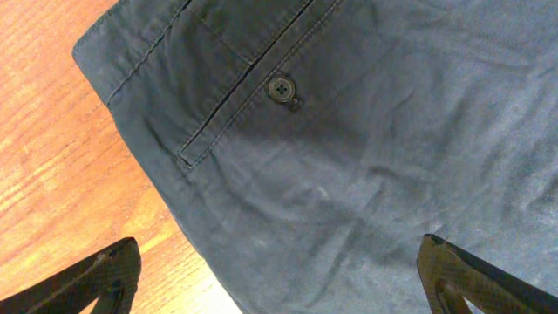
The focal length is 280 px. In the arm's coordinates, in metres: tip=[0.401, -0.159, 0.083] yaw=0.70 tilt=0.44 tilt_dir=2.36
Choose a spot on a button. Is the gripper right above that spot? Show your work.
Button: pixel (282, 91)
Going straight down, the gripper lands at: (282, 216)
Offset right in the picture ≈ -0.001 m
Offset up in the picture ≈ 0.074 m
Picture right, in the arm's axes = (cos(yaw), sin(yaw)) = (cos(0.70), sin(0.70)) = (0.765, 0.644)
Picture up, in the arm's axes = (-sin(yaw), cos(yaw)) = (-0.644, 0.765)
Move = offset right × picture right + offset up × picture up = -0.001 × (0.765, 0.644) + 0.074 × (-0.644, 0.765) = (-0.048, 0.056) m
Goal = tip + move = (0.401, -0.159) + (-0.048, 0.056) = (0.353, -0.103) m
Distance to move = √((-0.048)² + 0.056²) = 0.074 m
Lined up (within 0.02 m)? 0.074 ≥ 0.02, so no
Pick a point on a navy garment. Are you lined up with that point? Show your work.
Navy garment: pixel (307, 187)
Going straight down, the gripper lands at: (282, 216)
Offset right in the picture ≈ 0.015 m
Offset up in the picture ≈ 0.018 m
Picture right, in the arm's axes = (cos(yaw), sin(yaw)) = (cos(0.70), sin(0.70)) = (0.765, 0.644)
Picture up, in the arm's axes = (-sin(yaw), cos(yaw)) = (-0.644, 0.765)
Move = offset right × picture right + offset up × picture up = 0.015 × (0.765, 0.644) + 0.018 × (-0.644, 0.765) = (0.000, 0.023) m
Goal = tip + move = (0.401, -0.159) + (0.000, 0.023) = (0.401, -0.136) m
Distance to move = √(0.000² + 0.023²) = 0.023 m
Lined up (within 0.02 m)? 0.023 ≥ 0.02, so no
